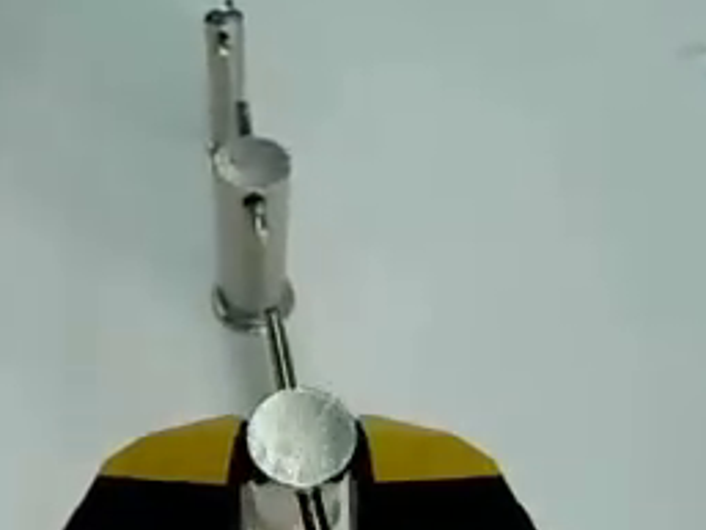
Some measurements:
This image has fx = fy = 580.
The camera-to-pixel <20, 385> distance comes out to 6.3 in.
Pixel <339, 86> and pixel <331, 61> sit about 0.9 in from each other.
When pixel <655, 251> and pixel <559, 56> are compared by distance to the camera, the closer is pixel <655, 251>.
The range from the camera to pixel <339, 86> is 10.5 in.
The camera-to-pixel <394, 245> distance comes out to 8.4 in.
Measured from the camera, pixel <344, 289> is 7.9 in away.
